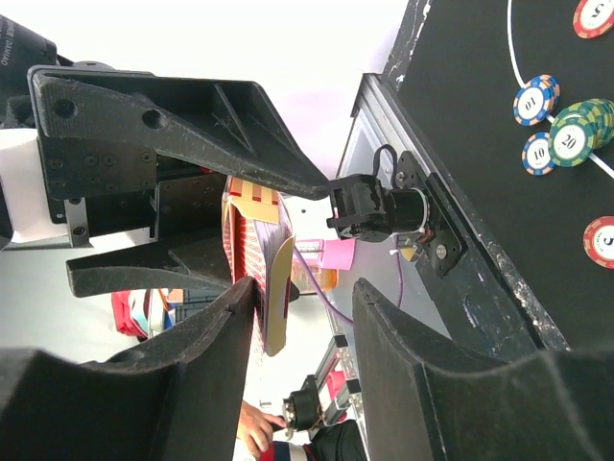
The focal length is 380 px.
* **closer to camera (the surface at (182, 427) vs the box seen at (251, 245)):** surface at (182, 427)
* **closer to camera (the surface at (327, 396) vs the surface at (1, 265)):** surface at (327, 396)
* **closer to camera (the surface at (370, 388) vs the surface at (306, 198)):** surface at (370, 388)
* **closer to camera (the surface at (142, 309) vs the surface at (511, 194)):** surface at (511, 194)
